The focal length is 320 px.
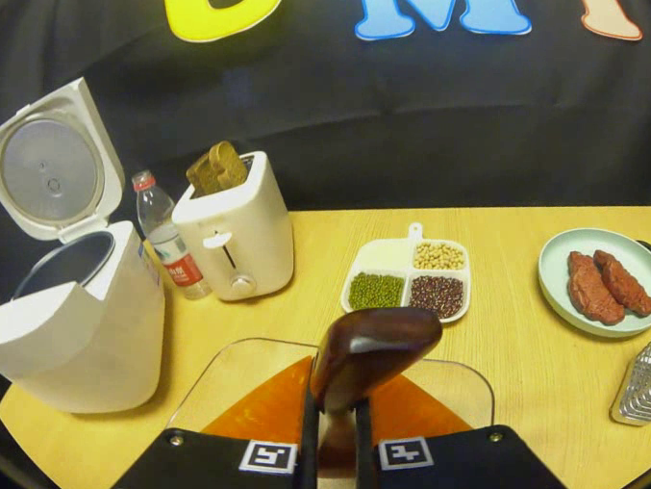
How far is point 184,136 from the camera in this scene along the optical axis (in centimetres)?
60.7

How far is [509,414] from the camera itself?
0.712 feet

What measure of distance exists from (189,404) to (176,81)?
67.0 centimetres

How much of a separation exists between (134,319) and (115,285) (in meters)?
0.050

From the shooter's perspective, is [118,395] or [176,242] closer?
[118,395]

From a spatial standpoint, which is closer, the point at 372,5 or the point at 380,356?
the point at 380,356

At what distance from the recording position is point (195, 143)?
61.7 cm

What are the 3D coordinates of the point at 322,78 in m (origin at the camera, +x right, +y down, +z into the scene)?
(-0.007, -0.347, 0.498)

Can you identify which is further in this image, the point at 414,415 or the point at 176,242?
the point at 176,242

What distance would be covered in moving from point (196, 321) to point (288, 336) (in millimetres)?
152

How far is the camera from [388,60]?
0.456m

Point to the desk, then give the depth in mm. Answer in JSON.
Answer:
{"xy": [533, 377], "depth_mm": 240}

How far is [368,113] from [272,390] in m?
0.552

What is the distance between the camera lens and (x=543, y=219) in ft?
1.411

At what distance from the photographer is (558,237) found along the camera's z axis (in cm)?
36.0

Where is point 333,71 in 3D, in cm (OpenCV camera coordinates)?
(1.2, -35.7, 48.6)

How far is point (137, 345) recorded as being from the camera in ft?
0.912

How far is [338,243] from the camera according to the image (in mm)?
515
